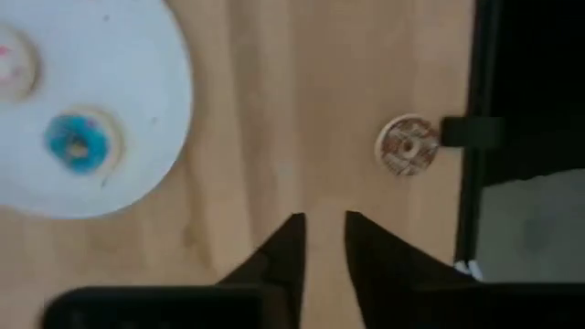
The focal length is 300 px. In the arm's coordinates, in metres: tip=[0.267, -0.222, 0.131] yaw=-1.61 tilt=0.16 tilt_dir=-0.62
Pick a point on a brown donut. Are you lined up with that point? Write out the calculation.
Brown donut: pixel (409, 144)
Going straight down, the gripper lands at: (292, 154)
Gap right in the image ≈ 0.090 m
Gap up in the image ≈ 0.010 m
Image right, in the arm's axes = (cos(yaw), sin(yaw)) = (cos(-1.61), sin(-1.61)) = (-0.039, -0.999)
Image up, in the arm's axes = (-sin(yaw), cos(yaw)) = (0.999, -0.039)
Move = gap right × image right + gap up × image up = 0.090 × (-0.039, -0.999) + 0.010 × (0.999, -0.039) = (0.006, -0.090) m
Target = tip + move = (0.267, -0.222) + (0.006, -0.090) = (0.273, -0.312) m
Distance to move = √(0.006² + (-0.090)²) = 0.090 m
Lined up (within 0.02 m)? 0.090 ≥ 0.02, so no
